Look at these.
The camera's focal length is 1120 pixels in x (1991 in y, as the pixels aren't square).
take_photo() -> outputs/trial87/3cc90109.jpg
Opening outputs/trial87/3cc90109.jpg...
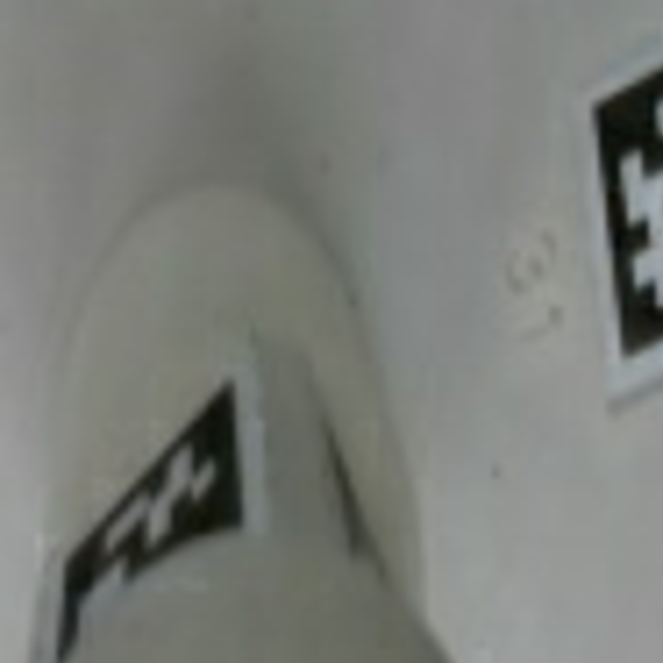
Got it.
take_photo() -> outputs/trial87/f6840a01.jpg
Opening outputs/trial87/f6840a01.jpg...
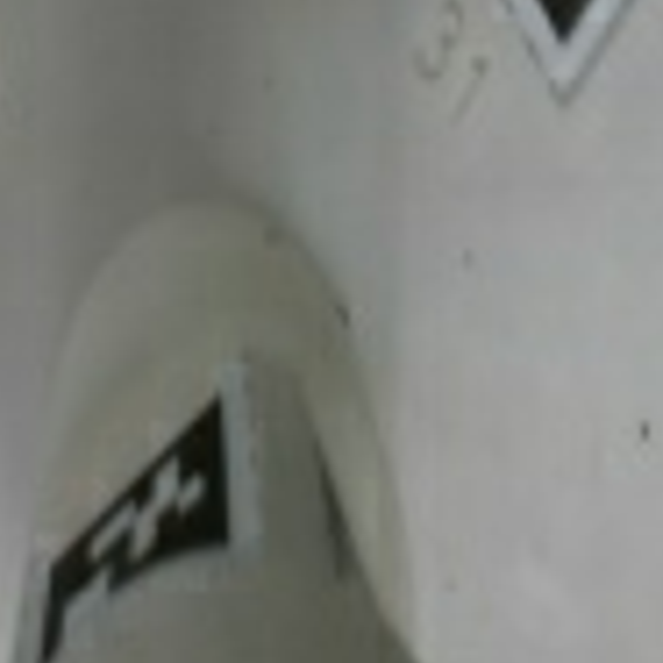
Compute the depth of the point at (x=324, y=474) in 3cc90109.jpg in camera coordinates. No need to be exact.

99mm.

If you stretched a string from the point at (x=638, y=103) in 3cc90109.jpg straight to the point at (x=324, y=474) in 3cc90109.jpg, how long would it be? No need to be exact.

62mm.

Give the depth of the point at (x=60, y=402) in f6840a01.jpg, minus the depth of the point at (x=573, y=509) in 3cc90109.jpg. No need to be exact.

-26mm.

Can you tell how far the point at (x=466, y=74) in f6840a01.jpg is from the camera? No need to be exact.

138mm.

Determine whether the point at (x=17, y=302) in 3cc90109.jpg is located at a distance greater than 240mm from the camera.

Nope.

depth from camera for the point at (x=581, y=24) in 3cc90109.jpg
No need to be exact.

141mm.

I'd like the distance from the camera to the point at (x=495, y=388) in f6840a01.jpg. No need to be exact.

145mm.

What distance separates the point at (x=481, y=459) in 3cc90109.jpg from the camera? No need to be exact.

150mm.

